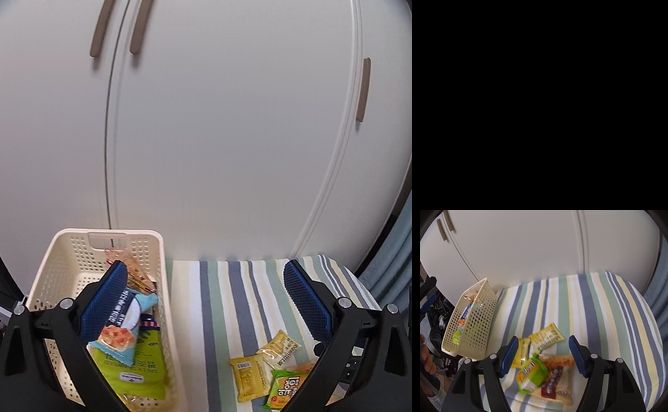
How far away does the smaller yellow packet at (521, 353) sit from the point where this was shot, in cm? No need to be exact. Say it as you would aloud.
twenty centimetres
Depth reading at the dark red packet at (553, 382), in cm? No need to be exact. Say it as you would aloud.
thirteen centimetres
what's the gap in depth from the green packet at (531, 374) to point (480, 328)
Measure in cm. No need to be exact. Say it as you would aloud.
nine centimetres
